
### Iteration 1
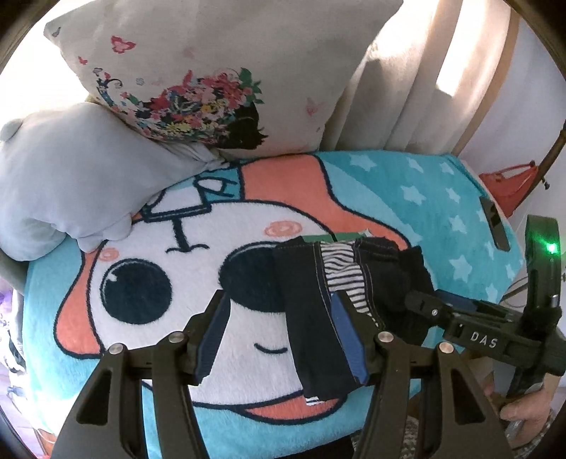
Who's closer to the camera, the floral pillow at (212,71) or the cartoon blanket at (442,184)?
the floral pillow

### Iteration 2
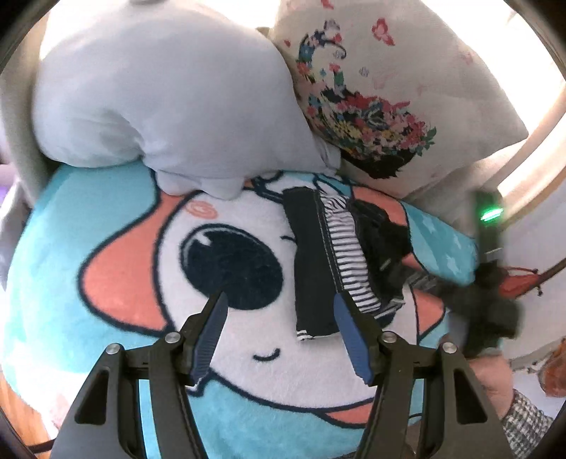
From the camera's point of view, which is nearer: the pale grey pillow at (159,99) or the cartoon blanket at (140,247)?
the pale grey pillow
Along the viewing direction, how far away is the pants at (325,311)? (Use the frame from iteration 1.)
17.8 centimetres
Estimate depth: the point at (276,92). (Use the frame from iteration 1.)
19.7 centimetres
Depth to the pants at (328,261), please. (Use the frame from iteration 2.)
20.5 centimetres
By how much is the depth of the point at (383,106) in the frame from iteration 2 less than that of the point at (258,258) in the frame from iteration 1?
7.7 centimetres
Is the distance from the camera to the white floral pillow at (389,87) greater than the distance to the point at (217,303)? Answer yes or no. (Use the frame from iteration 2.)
yes
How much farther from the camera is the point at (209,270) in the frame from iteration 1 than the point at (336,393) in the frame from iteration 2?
6.0 centimetres
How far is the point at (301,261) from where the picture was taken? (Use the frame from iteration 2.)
21.6 centimetres
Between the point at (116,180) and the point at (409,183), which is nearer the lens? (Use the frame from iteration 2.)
the point at (116,180)
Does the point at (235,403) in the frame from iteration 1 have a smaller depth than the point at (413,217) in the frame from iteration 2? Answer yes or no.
yes
